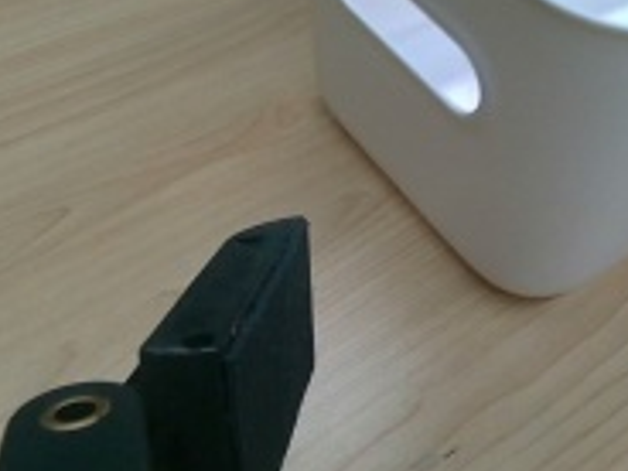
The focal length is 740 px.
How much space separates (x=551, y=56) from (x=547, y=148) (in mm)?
35

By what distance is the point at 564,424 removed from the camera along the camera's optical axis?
267mm

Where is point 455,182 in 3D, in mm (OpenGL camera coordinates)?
(52, 19, -266)

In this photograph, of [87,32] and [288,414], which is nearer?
[288,414]

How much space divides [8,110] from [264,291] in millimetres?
316

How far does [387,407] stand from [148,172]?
15.1 centimetres

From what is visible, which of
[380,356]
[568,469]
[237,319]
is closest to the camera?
[237,319]

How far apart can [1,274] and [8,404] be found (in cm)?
5.6

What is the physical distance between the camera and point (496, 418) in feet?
0.885

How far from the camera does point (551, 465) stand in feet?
0.849

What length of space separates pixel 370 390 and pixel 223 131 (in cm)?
14.5

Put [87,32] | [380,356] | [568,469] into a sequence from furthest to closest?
1. [87,32]
2. [380,356]
3. [568,469]

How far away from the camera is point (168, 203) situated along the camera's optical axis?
33.1cm

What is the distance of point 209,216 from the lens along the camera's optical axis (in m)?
0.327

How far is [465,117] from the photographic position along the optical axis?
0.775ft

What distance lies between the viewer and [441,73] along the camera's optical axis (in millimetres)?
368

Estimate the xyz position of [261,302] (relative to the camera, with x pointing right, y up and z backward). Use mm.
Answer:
(-5, -7, -82)

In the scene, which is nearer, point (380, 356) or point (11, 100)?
point (380, 356)

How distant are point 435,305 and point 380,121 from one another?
78mm

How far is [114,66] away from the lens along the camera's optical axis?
381 mm

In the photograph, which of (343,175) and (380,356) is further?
(343,175)

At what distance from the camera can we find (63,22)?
0.401m

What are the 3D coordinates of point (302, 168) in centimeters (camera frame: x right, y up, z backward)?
(-0.4, 3.0, -34.1)
